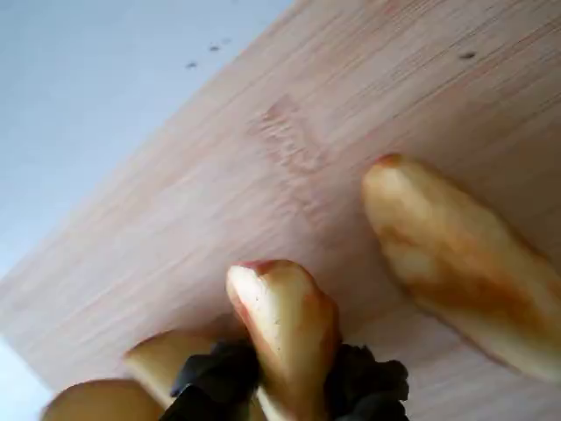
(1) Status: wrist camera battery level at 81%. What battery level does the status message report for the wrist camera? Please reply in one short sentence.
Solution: The reported battery level is 81%.
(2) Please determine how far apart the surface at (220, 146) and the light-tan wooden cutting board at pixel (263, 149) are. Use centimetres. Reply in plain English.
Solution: The surface at (220, 146) and the light-tan wooden cutting board at pixel (263, 149) are 1.9 centimetres apart.
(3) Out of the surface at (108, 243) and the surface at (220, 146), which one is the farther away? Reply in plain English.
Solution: Depth comparison of the surface at (108, 243) and the surface at (220, 146): the farther is the surface at (108, 243).
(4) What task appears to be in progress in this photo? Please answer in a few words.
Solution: Picking up a pale yellow food piece
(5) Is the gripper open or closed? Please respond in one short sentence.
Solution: The gripper is closed around a pale yellow piece.
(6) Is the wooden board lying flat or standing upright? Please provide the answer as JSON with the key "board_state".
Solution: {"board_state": "lying flat"}
